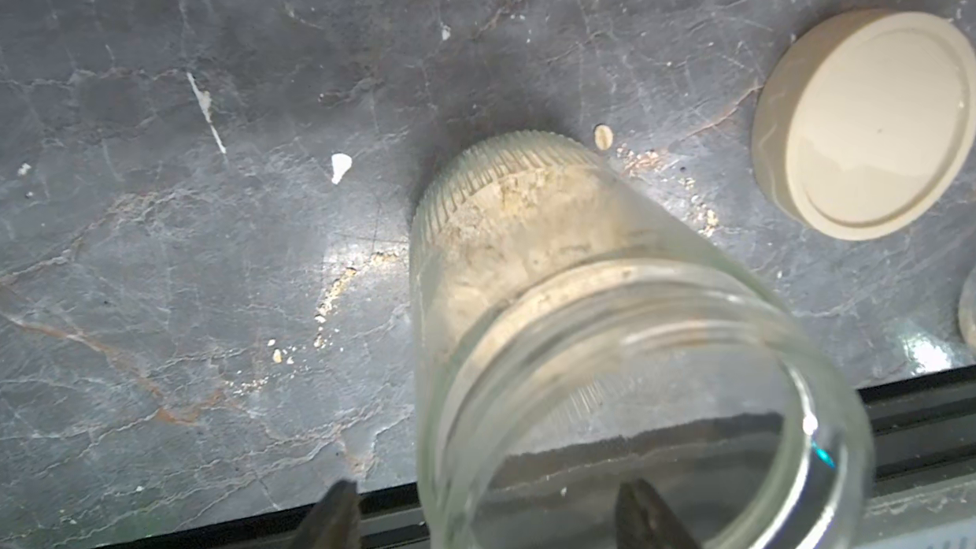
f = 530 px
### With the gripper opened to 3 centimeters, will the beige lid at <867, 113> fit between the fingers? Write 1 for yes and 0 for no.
0

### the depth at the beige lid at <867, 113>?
19.0 centimeters from the camera.

